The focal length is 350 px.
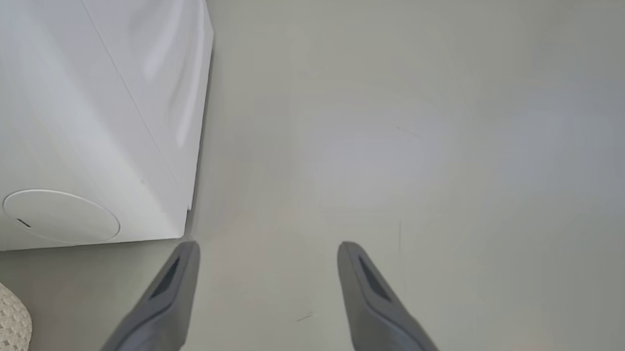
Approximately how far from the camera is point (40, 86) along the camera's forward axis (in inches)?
7.54

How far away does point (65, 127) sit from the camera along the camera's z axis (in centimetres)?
21.9

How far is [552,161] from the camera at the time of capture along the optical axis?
1.399ft

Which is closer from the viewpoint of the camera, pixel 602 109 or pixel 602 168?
pixel 602 168

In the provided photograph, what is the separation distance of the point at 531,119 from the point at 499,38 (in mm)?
168

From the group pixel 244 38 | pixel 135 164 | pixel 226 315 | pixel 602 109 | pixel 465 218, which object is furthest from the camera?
pixel 244 38

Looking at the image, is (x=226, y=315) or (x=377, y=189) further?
(x=377, y=189)

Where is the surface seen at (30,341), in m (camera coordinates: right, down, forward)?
(-0.291, 0.173, 0.311)

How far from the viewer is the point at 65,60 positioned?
0.608 ft

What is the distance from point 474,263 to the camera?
0.356m

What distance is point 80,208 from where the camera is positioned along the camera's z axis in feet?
0.976

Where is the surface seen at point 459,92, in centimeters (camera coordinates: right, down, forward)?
(19.1, -10.9, 50.0)

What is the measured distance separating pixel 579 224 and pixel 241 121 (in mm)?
396

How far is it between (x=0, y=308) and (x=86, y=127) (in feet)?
0.678

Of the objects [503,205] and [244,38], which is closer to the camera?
[503,205]

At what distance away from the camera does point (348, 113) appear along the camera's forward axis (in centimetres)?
48.7

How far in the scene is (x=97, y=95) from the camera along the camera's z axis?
21.4cm

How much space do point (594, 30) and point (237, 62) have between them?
0.528m

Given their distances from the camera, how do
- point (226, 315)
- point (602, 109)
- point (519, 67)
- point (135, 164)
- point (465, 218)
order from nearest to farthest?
point (135, 164) < point (226, 315) < point (465, 218) < point (602, 109) < point (519, 67)

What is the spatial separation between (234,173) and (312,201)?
0.348 feet

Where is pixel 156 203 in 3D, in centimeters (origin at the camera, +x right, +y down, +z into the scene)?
(-14.2, 2.5, 30.5)

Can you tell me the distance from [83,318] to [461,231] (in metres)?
0.401

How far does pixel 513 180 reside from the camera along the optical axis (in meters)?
0.413
